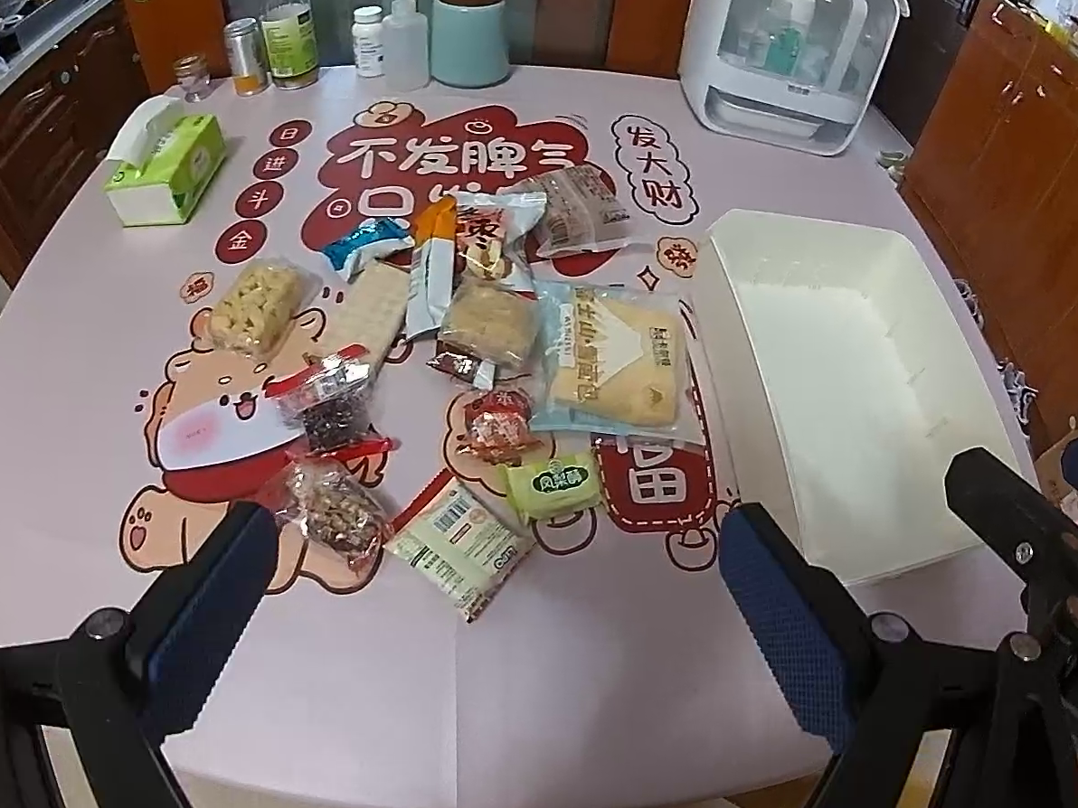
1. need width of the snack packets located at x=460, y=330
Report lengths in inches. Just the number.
2.6
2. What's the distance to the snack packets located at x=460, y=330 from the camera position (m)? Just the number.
0.400
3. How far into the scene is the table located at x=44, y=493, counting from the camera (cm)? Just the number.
34.6
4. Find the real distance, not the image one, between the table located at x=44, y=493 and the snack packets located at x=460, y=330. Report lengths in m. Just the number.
0.383
